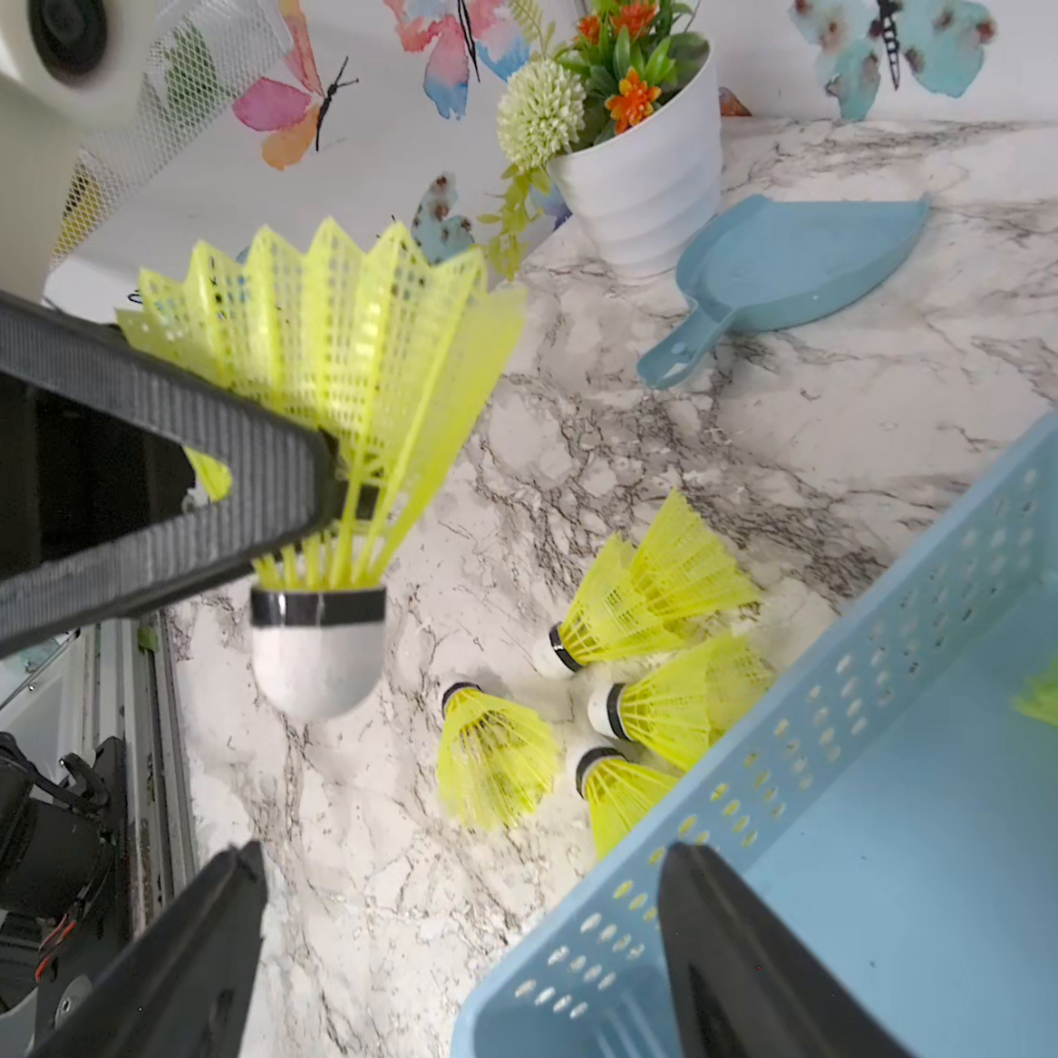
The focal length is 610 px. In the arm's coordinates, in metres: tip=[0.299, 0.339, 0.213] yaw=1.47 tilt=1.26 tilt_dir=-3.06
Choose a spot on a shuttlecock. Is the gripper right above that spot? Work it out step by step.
Shuttlecock: at (498, 742)
Where the gripper would land: (708, 1041)
Gap right in the picture ≈ -0.063 m
Gap up in the picture ≈ 0.108 m
Picture right, in the arm's axes = (cos(yaw), sin(yaw)) = (cos(1.47), sin(1.47)) = (0.101, 0.995)
Picture up, in the arm's axes = (-sin(yaw), cos(yaw)) = (-0.995, 0.101)
Move = gap right × picture right + gap up × picture up = -0.063 × (0.101, 0.995) + 0.108 × (-0.995, 0.101) = (-0.114, -0.052) m
New position = tip + move = (0.299, 0.339) + (-0.114, -0.052) = (0.185, 0.287) m
Length of the move = √((-0.114)² + (-0.052)²) = 0.125 m
Lined up (within 0.02 m)? 0.125 ≥ 0.02, so no
